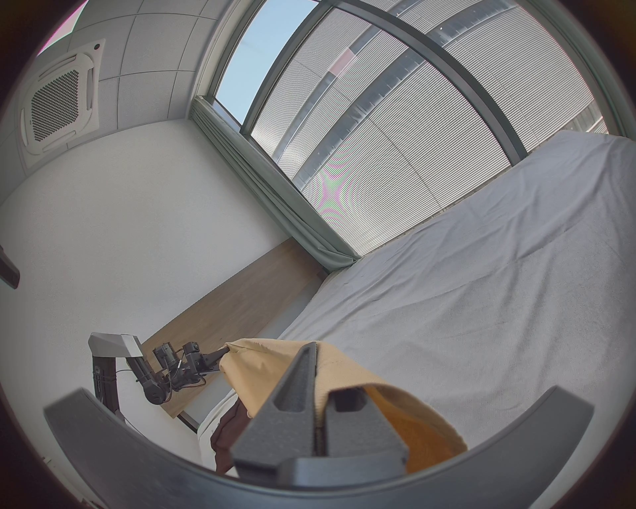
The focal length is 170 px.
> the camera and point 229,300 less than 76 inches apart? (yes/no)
yes
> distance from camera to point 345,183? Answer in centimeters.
118.5 centimeters
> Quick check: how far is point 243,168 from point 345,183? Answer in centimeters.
92.3 centimeters
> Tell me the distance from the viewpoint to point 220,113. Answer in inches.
53.6 inches
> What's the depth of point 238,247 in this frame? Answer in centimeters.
121.5 centimeters
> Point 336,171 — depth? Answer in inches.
46.4 inches
